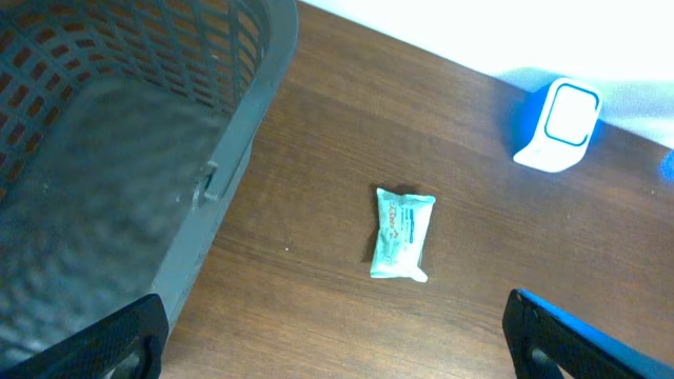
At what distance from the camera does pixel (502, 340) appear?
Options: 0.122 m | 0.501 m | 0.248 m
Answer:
0.501 m
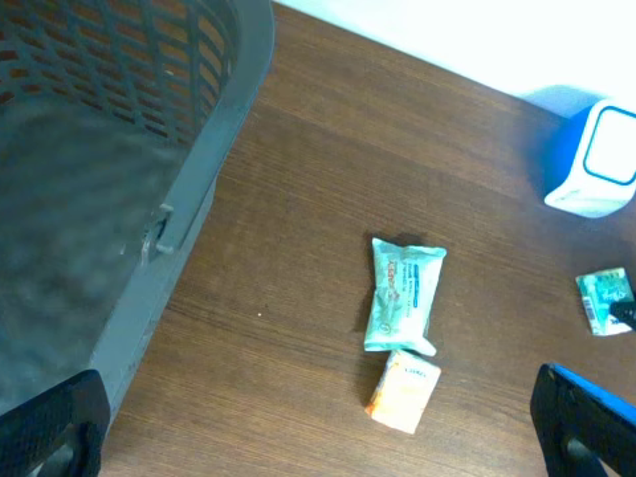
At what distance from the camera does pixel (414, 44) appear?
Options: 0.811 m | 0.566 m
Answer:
0.566 m
